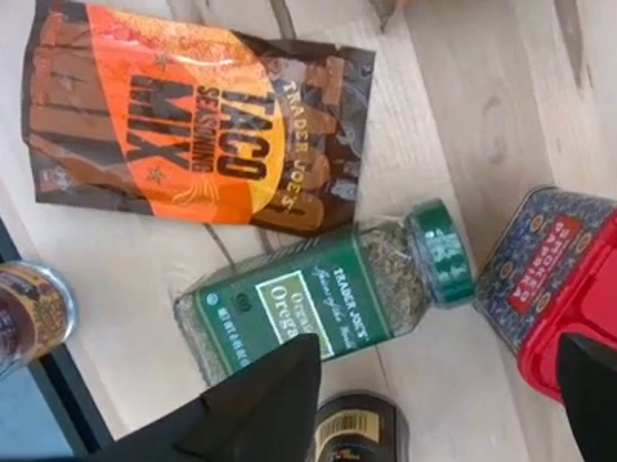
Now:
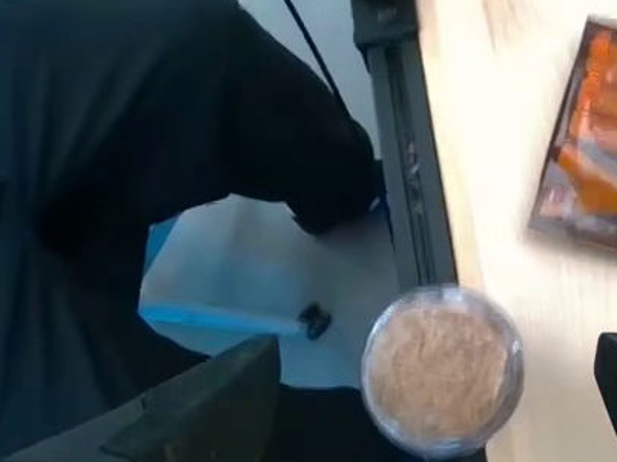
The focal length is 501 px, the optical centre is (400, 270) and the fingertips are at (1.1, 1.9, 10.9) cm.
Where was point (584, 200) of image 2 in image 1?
[72, 173]
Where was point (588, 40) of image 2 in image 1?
[39, 24]
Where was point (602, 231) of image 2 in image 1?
[98, 195]
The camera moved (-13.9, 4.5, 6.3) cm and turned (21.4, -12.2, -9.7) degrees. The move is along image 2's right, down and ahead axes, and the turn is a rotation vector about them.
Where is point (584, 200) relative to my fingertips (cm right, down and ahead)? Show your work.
In image 1: (72, 173)
Lens distortion: small
With the camera's turn undone = (72, 173) rotated by (-21.4, 12.2, 9.7) degrees = (215, 323)
Disparity in x = 215 - 584 = -369 px
Pixels from centre = 215 - 400 = -185 px
Depth = (focal length * move right - pixels from centre * move ahead) / disparity = (501 * (-13.9) - (-185) * 6.3) / (-369) = (-6963.9 - (-1165.5)) / (-369) = -5798.4 / (-369) = 15.7 cm
Right of the camera = (x - centre x) * depth / focal length = (584 - 400) * 15.7 / 501 = 5.8 cm
Down from the camera = (y - centre y) * depth / focal length = (200 - 270) * 15.7 / 501 = -2.2 cm
Offset = (right, down, depth) - fingertips = (5.8, -2.2, 15.7) - (1.1, 1.9, 10.9) = (4.7, -4.1, 4.8) cm
Would the fingertips close on that exact spot? no
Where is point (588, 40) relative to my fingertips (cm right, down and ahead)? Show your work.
In image 1: (39, 24)
Lens distortion: small
With the camera's turn undone = (39, 24) rotated by (-21.4, 12.2, 9.7) degrees = (231, 205)
Disparity in x = 231 - 588 = -357 px
Pixels from centre = 231 - 400 = -169 px
Depth = (focal length * move right - pixels from centre * move ahead) / disparity = (501 * (-13.9) - (-169) * 6.3) / (-357) = (-6963.9 - (-1064.7)) / (-357) = -5899.2 / (-357) = 16.5 cm
Right of the camera = (x - centre x) * depth / focal length = (588 - 400) * 16.5 / 501 = 6.2 cm
Down from the camera = (y - centre y) * depth / focal length = (40 - 270) * 16.5 / 501 = -7.6 cm
Offset = (right, down, depth) - fingertips = (6.2, -7.6, 16.5) - (1.1, 1.9, 10.9) = (5.1, -9.5, 5.6) cm
Would the fingertips close on that exact spot? no
